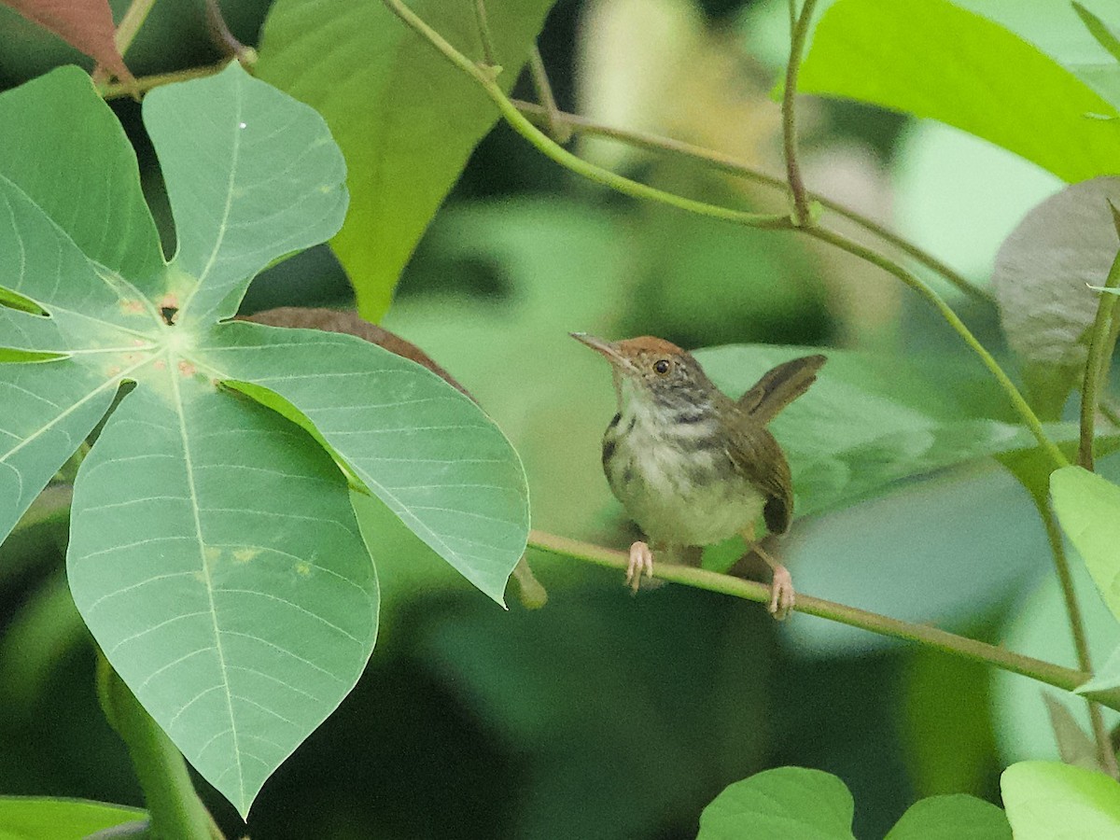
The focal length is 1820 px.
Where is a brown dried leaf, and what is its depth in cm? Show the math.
Pixel: (351, 329)
Edge pixels: (239, 317), (476, 399)
Apparent span = sqrt((476 - 239)^2 + (399 - 317)^2) = 251 px
True span: about 6.6 cm
Distance = focal length * true span / apparent span = 1820 * 6.6 / 251 = 47.9 cm
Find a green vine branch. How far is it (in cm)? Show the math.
Pixel: (824, 611)
Edge pixels: (528, 536), (1085, 679)
Apparent span = sqrt((1085 - 528)^2 + (679 - 536)^2) = 575 px
True span: about 14.5 cm
Distance = focal length * true span / apparent span = 1820 * 14.5 / 575 = 45.9 cm
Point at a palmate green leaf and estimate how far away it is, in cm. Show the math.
Pixel: (222, 576)
Edge pixels: (158, 371), (279, 763)
Apparent span = sqrt((279 - 158)^2 + (763 - 371)^2) = 410 px
True span: about 9.1 cm
Distance = focal length * true span / apparent span = 1820 * 9.1 / 410 = 40.4 cm
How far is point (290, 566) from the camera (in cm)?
40.7
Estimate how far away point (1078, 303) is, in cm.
52.1
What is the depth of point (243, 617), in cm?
39.8
